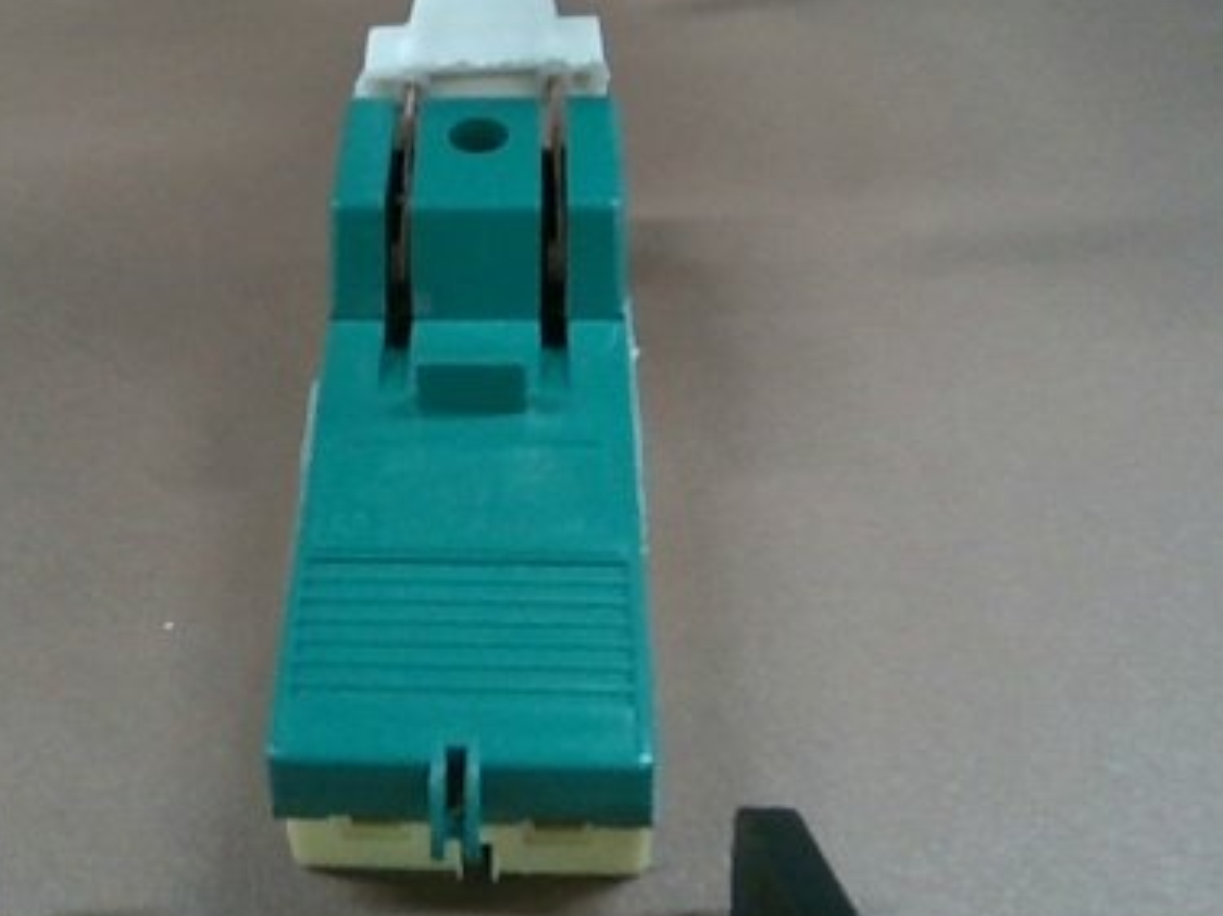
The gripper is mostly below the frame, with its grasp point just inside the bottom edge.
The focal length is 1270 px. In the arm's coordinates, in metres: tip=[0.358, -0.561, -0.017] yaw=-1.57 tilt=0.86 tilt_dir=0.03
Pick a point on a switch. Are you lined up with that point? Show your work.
Switch: pixel (464, 539)
Where the gripper would land if it went straight down: (361, 879)
Offset right in the image ≈ 0.015 m
Offset up in the image ≈ 0.025 m
Image right, in the arm's axes = (cos(yaw), sin(yaw)) = (cos(-1.57), sin(-1.57)) = (0.001, -1.000)
Image up, in the arm's axes = (-sin(yaw), cos(yaw)) = (1.000, 0.001)
Move = offset right × image right + offset up × image up = 0.015 × (0.001, -1.000) + 0.025 × (1.000, 0.001) = (0.025, -0.015) m
Target = tip + move = (0.358, -0.561) + (0.025, -0.015) = (0.383, -0.576) m
Length of the move = √(0.025² + (-0.015)²) = 0.029 m
Lined up (within 0.02 m)? 0.029 ≥ 0.02, so no
